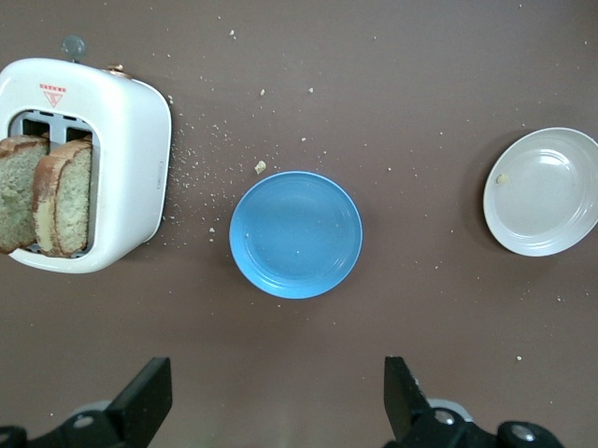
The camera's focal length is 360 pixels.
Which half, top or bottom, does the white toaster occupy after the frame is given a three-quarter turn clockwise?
bottom
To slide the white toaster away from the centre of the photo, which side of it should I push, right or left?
right
